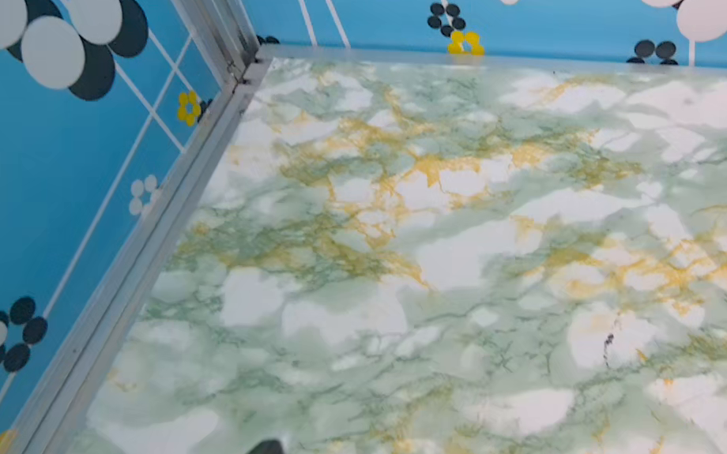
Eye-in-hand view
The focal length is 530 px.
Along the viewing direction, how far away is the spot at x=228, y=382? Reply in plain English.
Roughly 386 millimetres.
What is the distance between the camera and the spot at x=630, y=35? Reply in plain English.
456 millimetres, roughly.
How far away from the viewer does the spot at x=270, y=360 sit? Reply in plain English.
Roughly 387 millimetres.
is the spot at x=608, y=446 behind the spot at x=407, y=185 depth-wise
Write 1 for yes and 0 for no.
0
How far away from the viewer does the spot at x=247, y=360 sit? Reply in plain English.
391 millimetres, roughly.
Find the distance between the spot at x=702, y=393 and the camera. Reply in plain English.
295 millimetres, roughly.
